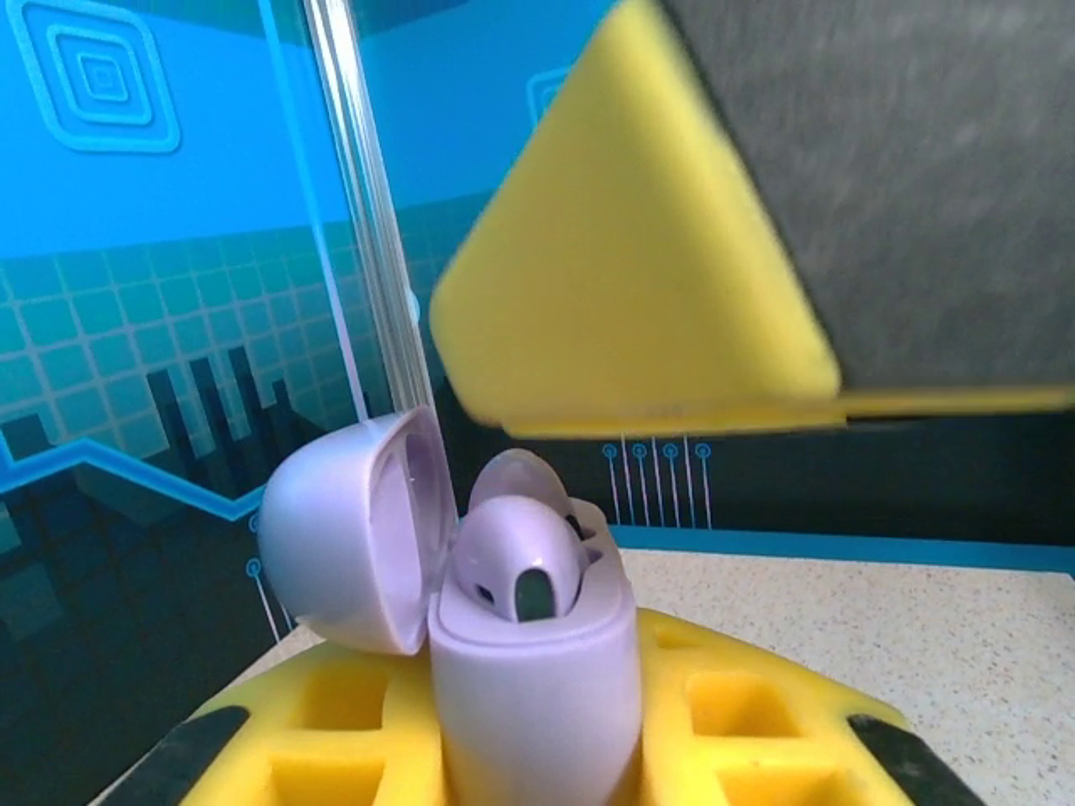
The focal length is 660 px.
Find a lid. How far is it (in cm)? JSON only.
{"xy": [356, 521], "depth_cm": 6.1}
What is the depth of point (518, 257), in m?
0.06
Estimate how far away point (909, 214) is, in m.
0.05
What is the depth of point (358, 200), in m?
0.77
